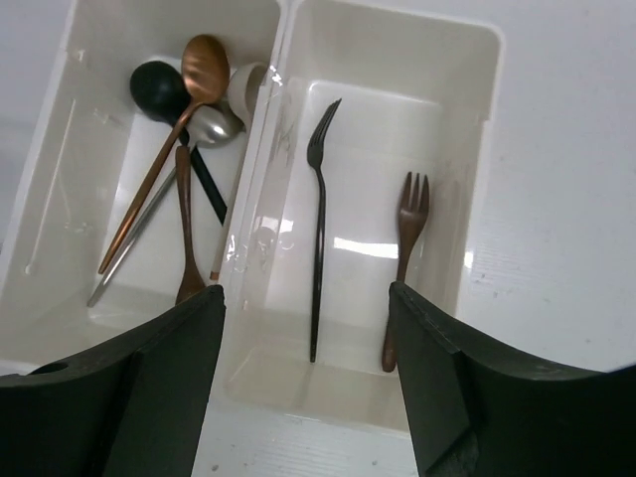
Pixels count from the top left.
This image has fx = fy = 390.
TCP proximity winner the black fork at column 318, row 239 vs the copper spoon at column 204, row 65:
The black fork.
the brown fork at column 402, row 258 distance from fingertips:
19 centimetres.
L/R of the black spoon at column 157, row 89 w.r.t. gripper:
Left.
